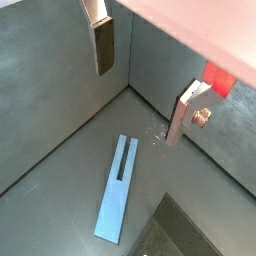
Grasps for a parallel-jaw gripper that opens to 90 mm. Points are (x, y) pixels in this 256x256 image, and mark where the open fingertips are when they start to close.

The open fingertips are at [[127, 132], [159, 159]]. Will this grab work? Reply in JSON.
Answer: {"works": false, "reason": "slips"}

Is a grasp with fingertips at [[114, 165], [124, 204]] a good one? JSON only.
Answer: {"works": false, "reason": "too_narrow"}

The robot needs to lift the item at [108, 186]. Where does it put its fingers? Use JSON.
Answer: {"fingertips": [[103, 178], [135, 189]]}

